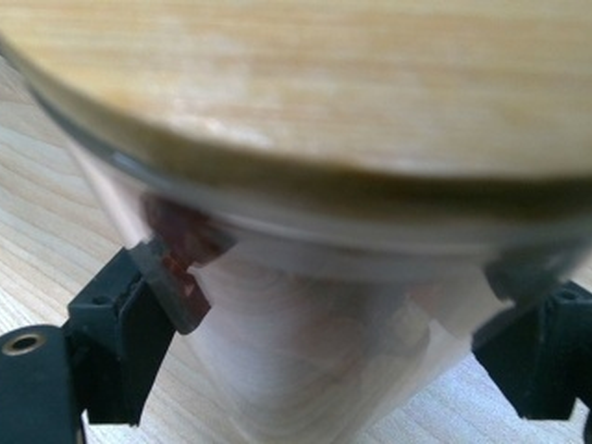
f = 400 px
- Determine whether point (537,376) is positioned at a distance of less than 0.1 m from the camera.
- Yes
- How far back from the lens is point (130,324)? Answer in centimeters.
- Approx. 6.9 cm
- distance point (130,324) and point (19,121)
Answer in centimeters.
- Approx. 23.4 cm
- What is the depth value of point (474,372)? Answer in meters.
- Approx. 0.163 m
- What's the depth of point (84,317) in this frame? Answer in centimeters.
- Approx. 6.6 cm
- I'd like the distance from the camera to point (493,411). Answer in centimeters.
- Approx. 15.5 cm
